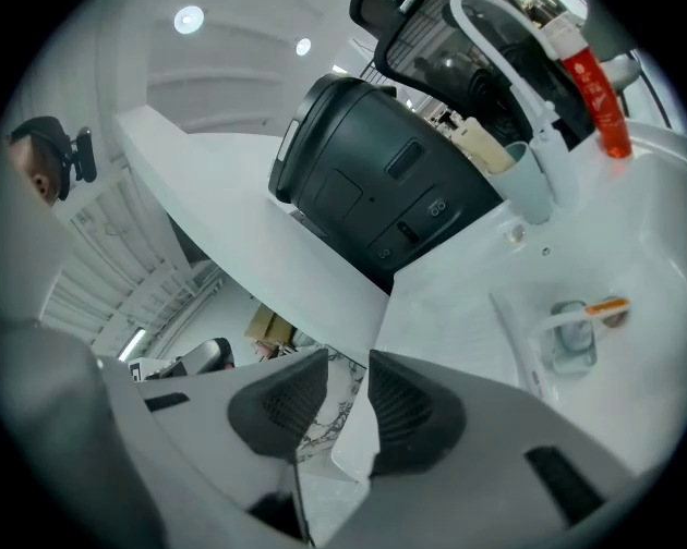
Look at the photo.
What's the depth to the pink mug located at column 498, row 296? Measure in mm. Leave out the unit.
not found

